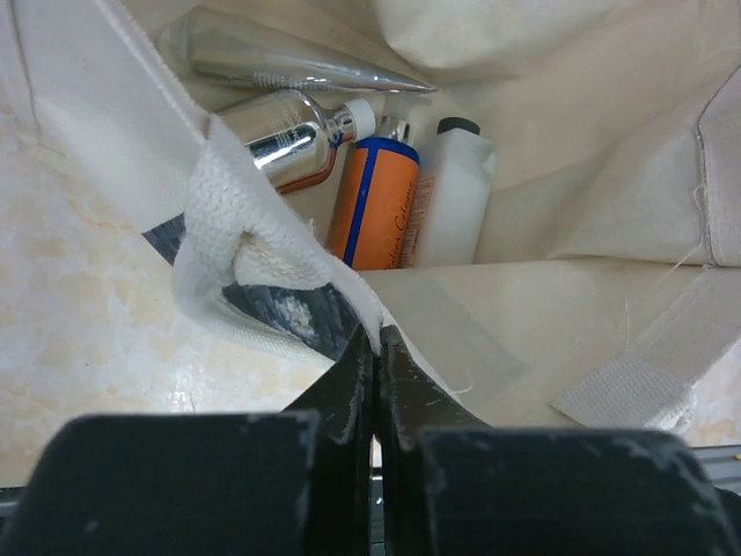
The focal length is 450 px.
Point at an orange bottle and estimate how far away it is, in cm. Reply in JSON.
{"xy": [376, 191], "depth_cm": 35.1}
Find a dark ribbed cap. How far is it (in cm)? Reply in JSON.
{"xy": [446, 124], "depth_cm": 36.4}
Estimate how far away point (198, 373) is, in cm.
35.5
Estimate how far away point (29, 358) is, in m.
0.313
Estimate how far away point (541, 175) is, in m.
0.344
